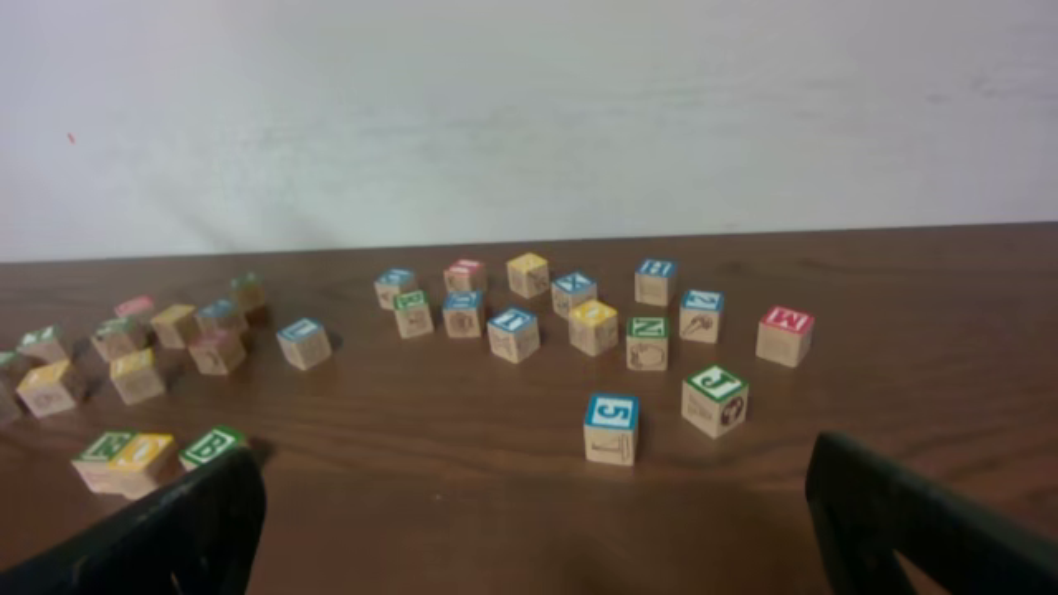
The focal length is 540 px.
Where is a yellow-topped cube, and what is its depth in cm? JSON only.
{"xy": [592, 316], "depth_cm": 42.7}
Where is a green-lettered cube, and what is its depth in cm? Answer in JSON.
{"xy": [714, 407], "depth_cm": 33.1}
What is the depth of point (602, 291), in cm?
51.6
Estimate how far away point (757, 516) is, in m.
0.290
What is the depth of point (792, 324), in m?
0.387
